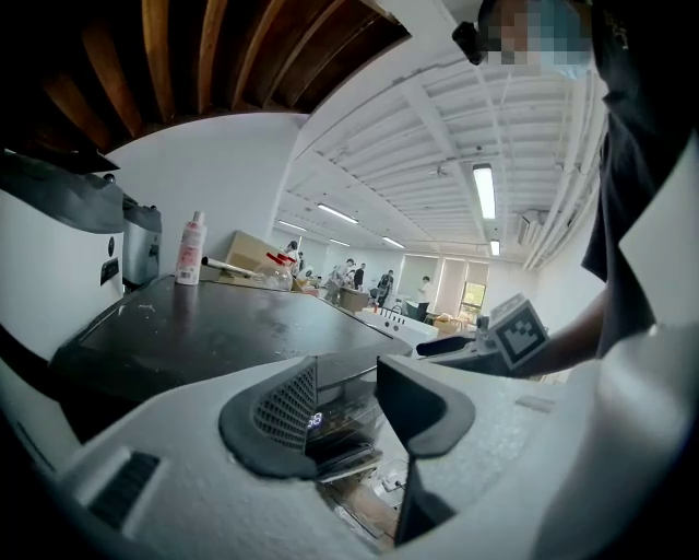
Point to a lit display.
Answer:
(316, 418)

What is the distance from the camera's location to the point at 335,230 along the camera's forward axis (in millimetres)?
5175

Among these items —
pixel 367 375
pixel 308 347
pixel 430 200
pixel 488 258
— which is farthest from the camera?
pixel 488 258

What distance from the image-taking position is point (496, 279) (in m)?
3.62

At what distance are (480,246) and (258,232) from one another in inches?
204.56

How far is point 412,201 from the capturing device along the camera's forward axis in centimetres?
303.8

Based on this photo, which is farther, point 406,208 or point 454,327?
point 454,327

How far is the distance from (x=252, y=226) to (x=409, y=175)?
91.08 inches

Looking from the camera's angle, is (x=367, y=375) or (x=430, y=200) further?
(x=430, y=200)

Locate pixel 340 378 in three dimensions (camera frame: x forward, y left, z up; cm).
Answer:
(20.2, 1.3, -13.7)

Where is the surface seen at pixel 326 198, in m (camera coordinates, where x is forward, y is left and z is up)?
(3.796, 0.581, 1.925)

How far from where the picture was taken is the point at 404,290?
15.722 ft

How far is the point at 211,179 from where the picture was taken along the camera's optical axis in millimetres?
1003

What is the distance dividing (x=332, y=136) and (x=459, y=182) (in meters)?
1.74

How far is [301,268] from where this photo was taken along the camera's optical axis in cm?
388.9

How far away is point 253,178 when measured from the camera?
1.25 m

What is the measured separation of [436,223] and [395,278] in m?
1.90

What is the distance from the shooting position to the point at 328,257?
530.7 centimetres
